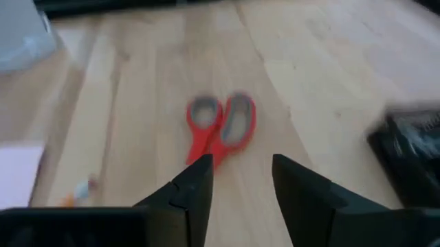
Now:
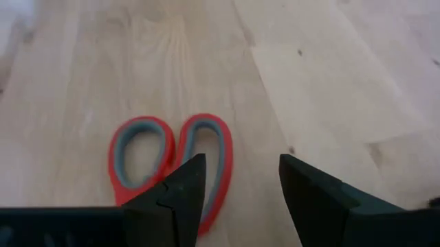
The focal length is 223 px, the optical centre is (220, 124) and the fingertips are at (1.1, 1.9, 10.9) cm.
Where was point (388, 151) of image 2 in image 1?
[345, 114]
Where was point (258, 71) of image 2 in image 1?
[268, 75]
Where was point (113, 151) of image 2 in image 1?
[189, 112]
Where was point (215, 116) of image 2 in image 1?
[245, 97]
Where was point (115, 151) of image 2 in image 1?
[191, 112]
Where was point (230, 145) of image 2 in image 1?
[254, 111]
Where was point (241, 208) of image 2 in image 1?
[263, 143]
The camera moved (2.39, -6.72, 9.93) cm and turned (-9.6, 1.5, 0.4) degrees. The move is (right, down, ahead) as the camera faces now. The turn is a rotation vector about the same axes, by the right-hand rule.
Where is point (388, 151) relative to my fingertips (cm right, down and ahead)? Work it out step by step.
Match in image 1: (345, 114)
Lens distortion: small
Corrected for the turn = (345, 114) rotated by (9.6, -1.5, -0.4) degrees = (340, 75)
Parallax in y = 75 − 151 = -76 px
Pixels from centre = 75 − 124 = -49 px
Depth = (focal length × move down − pixels from centre × move ahead) / parallax = (223 × (-6.72) − (-49) × 9.93) / (-76) = (-1498.56 − (-486.57)) / (-76) = -1011.99 / (-76) = 13.3 cm
Right of the camera = (x − centre x) × depth / focal length = (388 − 220) × 13.3 / 223 = 10.0 cm
Down from the camera = (y − centre y) × depth / focal length = (151 − 124) × 13.3 / 223 = 1.6 cm
From the fingertips = (right, down, depth) − fingertips = (10.0, 1.6, 13.3) − (1.1, 1.9, 10.9) = (8.9, -0.3, 2.4) cm
Is that point where the fingertips would close? no
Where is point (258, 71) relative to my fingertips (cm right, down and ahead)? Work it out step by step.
Match in image 1: (268, 75)
Lens distortion: small
Corrected for the turn = (268, 75) rotated by (9.6, -1.5, -0.4) degrees = (264, 34)
Parallax in y = 34 − 71 = -37 px
Pixels from centre = 34 − 124 = -90 px
Depth = (focal length × move down − pixels from centre × move ahead) / parallax = (223 × (-6.72) − (-90) × 9.93) / (-37) = (-1498.56 − (-893.7)) / (-37) = -604.86 / (-37) = 16.3 cm
Right of the camera = (x − centre x) × depth / focal length = (258 − 220) × 16.3 / 223 = 2.8 cm
Down from the camera = (y − centre y) × depth / focal length = (71 − 124) × 16.3 / 223 = -3.9 cm
From the fingertips = (right, down, depth) − fingertips = (2.8, -3.9, 16.3) − (1.1, 1.9, 10.9) = (1.7, -5.8, 5.4) cm
Is that point where the fingertips would close? no
